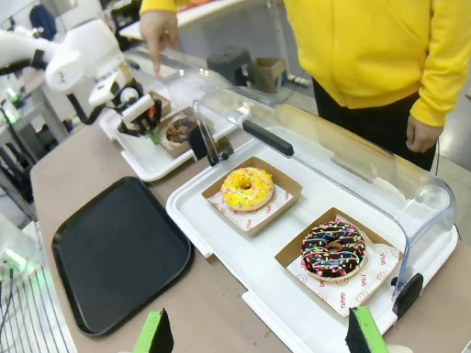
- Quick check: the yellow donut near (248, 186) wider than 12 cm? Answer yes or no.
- no
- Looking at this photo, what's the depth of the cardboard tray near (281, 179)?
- Somewhere near 59.6 cm.
